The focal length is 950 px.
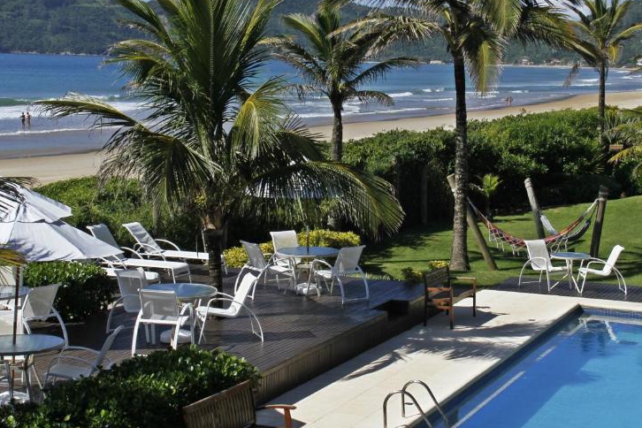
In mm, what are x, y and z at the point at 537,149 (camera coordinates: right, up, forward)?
(5644, 1698, 24588)

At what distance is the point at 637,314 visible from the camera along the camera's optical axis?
44.8 ft

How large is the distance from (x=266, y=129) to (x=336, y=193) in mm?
1162

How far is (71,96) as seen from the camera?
10483mm

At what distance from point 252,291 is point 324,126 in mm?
42800

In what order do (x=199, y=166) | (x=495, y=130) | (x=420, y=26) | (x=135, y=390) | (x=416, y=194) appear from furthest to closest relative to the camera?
1. (x=495, y=130)
2. (x=416, y=194)
3. (x=420, y=26)
4. (x=199, y=166)
5. (x=135, y=390)

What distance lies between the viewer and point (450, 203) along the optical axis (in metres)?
22.7

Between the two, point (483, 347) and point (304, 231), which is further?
point (304, 231)

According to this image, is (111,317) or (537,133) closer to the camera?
(111,317)

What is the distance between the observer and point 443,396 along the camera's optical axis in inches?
381

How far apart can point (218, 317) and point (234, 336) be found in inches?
42.7

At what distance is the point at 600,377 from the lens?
446 inches

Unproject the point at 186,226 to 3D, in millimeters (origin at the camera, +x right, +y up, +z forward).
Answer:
(-2316, -220, 16520)

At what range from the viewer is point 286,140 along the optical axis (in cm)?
1103

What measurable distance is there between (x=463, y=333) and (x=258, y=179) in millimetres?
3647

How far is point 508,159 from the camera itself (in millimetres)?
23577

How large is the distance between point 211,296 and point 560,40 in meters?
7.99

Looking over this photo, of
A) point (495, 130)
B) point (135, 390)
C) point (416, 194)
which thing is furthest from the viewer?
point (495, 130)

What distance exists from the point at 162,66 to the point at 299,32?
8.96 m

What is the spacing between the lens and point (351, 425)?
8.86 meters

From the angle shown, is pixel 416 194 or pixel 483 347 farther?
pixel 416 194

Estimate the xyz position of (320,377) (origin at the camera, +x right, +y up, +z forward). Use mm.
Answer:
(-3, -1814, 10606)

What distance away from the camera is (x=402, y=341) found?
12153mm
